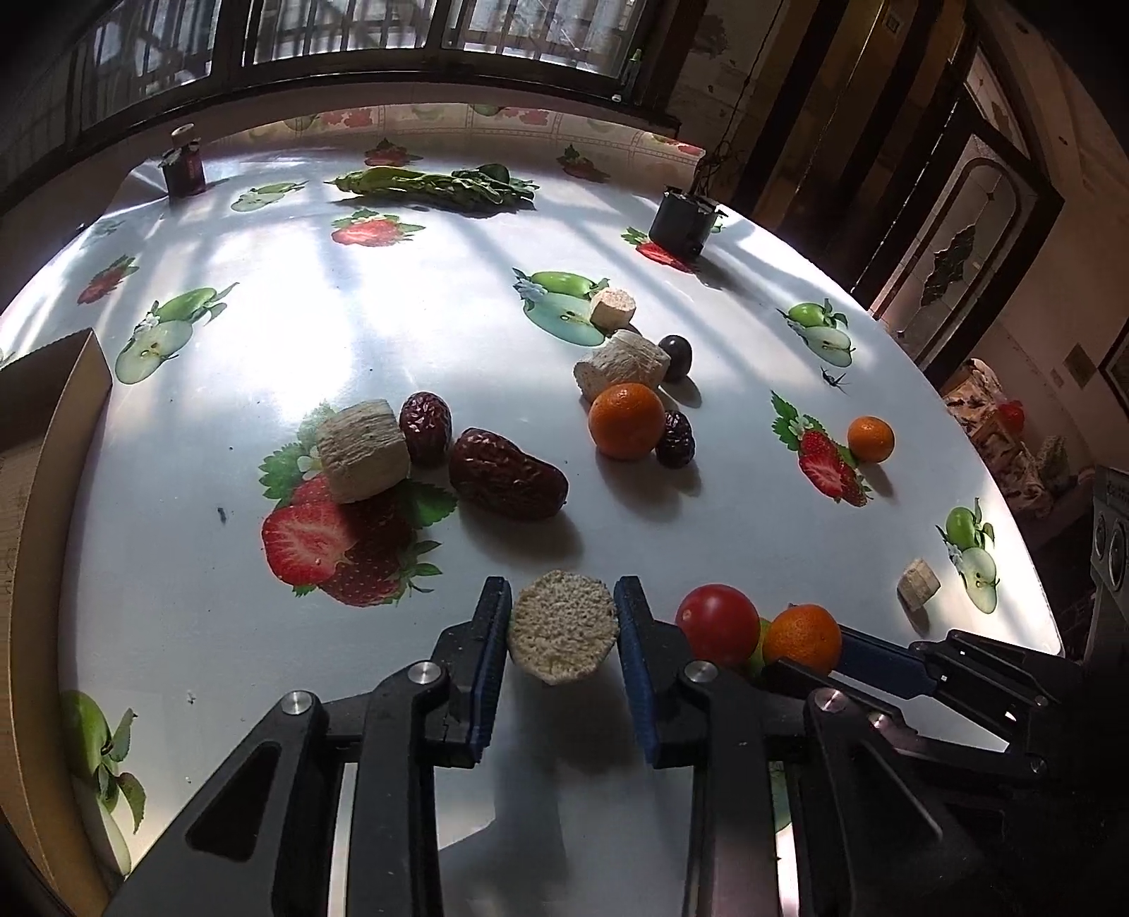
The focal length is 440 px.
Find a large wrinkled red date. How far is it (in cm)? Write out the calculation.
Location: (495, 475)
Edge pixels: (451, 452), (563, 505)
Apparent size = sqrt((563 - 451)^2 + (505 - 452)^2) = 124 px
Real size ≈ 4.3 cm
Distance = focal length * real size / apparent size = 440 * 4.3 / 124 = 15.3 cm
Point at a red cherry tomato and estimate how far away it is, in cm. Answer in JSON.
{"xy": [719, 618], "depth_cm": 13.0}
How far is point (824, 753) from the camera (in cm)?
5.2
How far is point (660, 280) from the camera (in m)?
0.324
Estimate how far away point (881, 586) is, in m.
0.186
